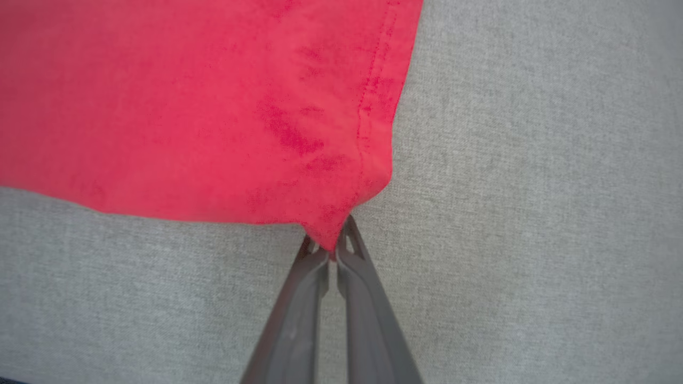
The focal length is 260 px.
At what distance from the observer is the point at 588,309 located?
125mm

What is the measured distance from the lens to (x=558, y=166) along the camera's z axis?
128mm

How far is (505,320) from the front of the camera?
121 millimetres

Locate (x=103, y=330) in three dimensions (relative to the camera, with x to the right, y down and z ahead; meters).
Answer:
(-0.101, 0.060, 0.106)

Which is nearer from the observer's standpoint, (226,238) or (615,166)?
(226,238)

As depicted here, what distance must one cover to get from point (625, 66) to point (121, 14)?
0.887 ft

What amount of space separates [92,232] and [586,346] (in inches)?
9.33

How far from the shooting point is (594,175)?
0.130 metres

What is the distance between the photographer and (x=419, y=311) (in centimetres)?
11.7

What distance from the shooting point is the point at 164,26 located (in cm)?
11.2

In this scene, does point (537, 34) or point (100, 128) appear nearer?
point (100, 128)

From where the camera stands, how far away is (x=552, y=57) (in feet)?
0.453

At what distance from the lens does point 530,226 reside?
0.406ft

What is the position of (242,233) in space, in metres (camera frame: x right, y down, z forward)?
(-0.042, 0.018, 0.111)

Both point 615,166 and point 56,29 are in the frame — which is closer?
point 56,29

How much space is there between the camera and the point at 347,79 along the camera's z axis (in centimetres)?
11.9

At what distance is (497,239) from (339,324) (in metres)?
0.082

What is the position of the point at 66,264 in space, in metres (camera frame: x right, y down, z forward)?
(-0.116, 0.031, 0.105)

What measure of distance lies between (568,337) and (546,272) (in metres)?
0.036

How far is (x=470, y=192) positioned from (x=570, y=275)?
0.217ft

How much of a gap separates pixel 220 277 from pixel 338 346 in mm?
59
